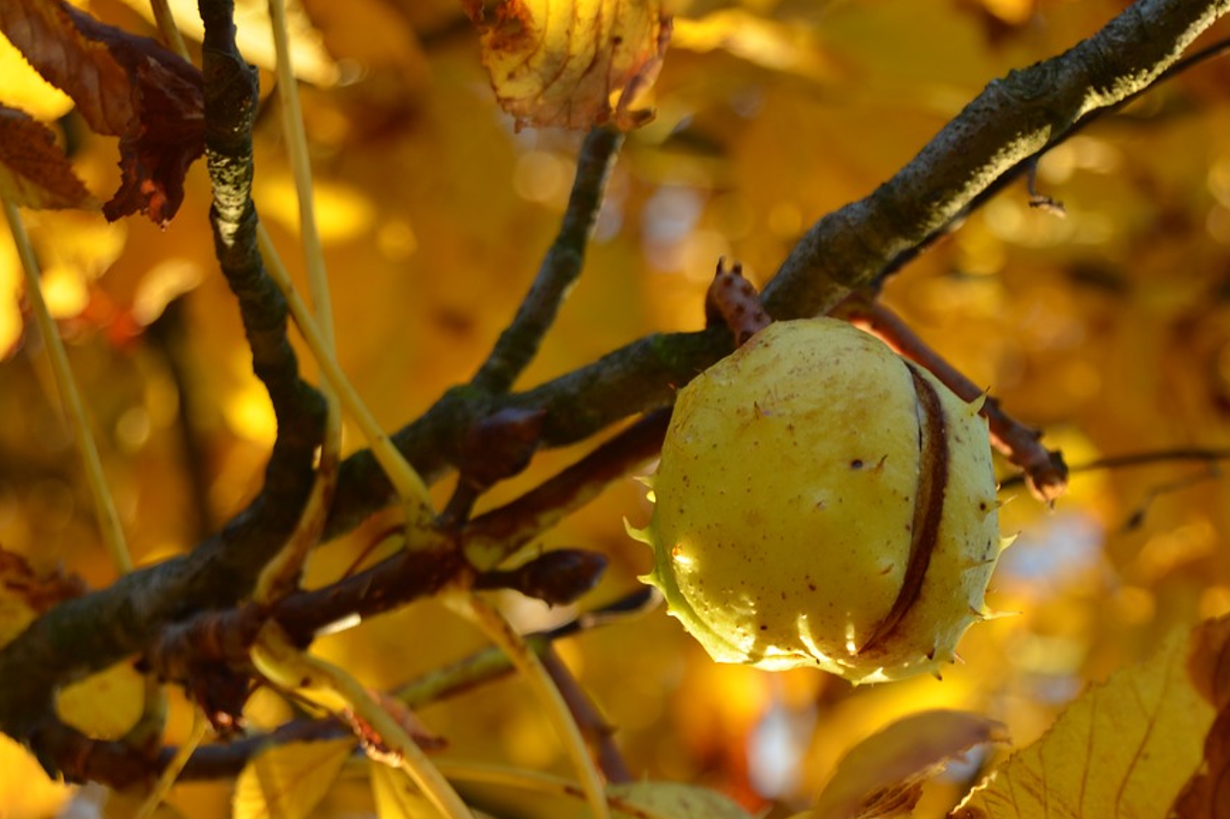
[request] Guess how far the horse chestnut fruit at 823,507 is from the lens. (Unit: centimeters) Tell me briefly.
[reply] Depth: 32.8 centimetres.
[request] Distance of point 633,812 from the lens in centimeters? Answer in a sentence.
[reply] The depth is 41.6 centimetres.
[request] Could you estimate how far point 1188,696 is from the camera in centimeters? Tell me briefly.
[reply] 31.4 centimetres, roughly.
[request] What's the distance between point 1220,748 and the horse chestnut fruit at 823,507 in centimeters? Tell me briefly.
[reply] Around 6.5 centimetres, point to point.
[request] What's farther from the viewpoint: point 312,449 or point 1220,748? Answer in a sentence.
[reply] Point 312,449 is the more distant one.
